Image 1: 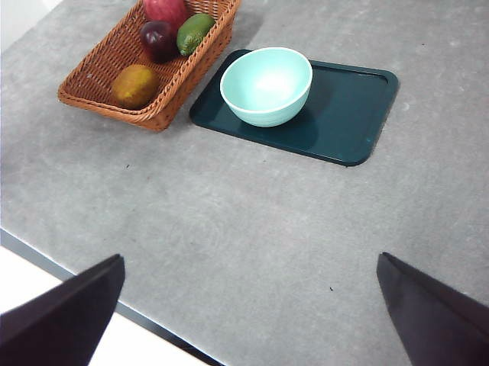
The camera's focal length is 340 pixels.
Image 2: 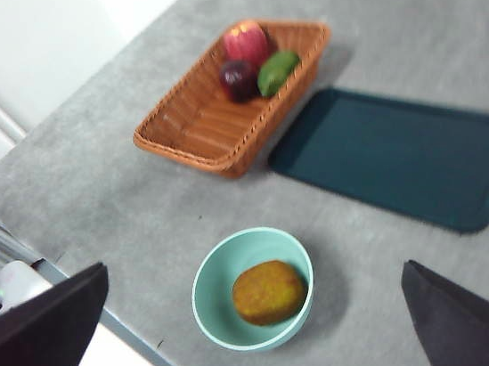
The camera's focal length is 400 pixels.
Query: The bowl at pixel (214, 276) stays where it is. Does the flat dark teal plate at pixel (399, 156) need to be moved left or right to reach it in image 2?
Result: left
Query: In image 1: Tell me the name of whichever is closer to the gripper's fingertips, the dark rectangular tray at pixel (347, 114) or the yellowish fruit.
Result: the dark rectangular tray
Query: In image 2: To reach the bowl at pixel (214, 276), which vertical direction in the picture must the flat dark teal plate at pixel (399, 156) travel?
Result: down
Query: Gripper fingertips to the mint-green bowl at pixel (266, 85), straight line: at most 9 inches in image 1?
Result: no
